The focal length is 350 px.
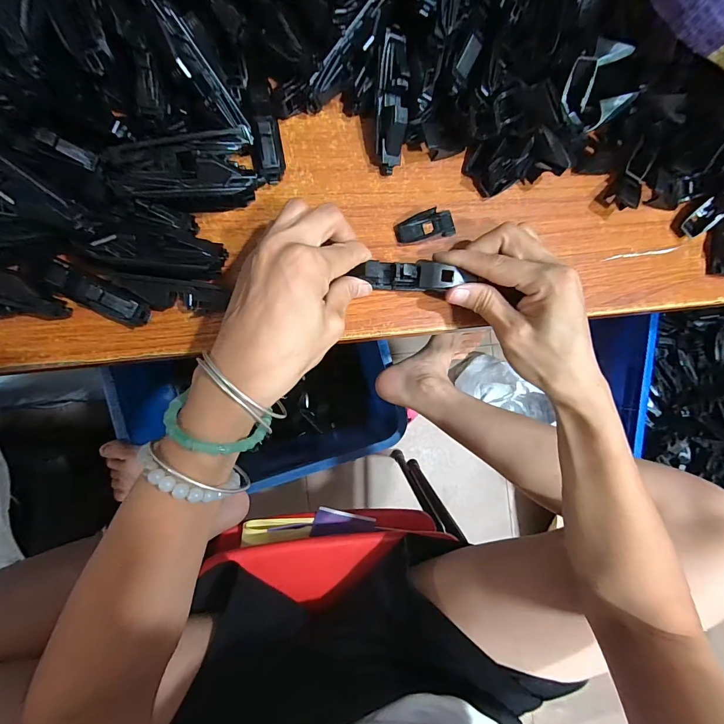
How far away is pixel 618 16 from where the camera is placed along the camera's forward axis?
0.234 meters

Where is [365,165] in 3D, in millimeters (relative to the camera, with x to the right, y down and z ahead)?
(3, -141, 251)

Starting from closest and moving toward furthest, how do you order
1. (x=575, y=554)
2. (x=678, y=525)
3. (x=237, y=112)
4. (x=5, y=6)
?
(x=5, y=6) < (x=237, y=112) < (x=575, y=554) < (x=678, y=525)

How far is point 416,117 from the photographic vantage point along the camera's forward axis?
24.3 cm

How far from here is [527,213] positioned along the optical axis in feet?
0.877

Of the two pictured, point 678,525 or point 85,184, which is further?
point 678,525

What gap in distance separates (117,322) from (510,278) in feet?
0.814

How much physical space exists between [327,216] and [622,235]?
9.56 inches

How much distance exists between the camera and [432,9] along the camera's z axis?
0.210 metres

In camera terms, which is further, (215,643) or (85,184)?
(215,643)

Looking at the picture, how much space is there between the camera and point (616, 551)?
0.241 meters

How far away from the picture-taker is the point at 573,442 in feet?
0.787

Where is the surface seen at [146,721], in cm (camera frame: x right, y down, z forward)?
(-11.8, 19.6, 19.0)

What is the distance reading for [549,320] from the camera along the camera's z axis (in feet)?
0.674

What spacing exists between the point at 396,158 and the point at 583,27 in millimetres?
146

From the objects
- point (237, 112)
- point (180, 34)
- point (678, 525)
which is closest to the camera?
point (180, 34)

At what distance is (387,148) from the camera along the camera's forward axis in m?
0.238

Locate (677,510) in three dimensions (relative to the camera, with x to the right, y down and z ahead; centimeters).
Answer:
(27.7, 13.0, 30.6)

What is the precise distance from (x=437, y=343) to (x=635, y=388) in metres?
0.409

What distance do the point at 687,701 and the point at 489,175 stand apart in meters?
0.351

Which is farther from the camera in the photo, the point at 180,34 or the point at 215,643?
the point at 215,643

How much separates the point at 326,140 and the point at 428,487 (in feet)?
1.935

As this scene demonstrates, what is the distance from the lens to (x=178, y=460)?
0.184m
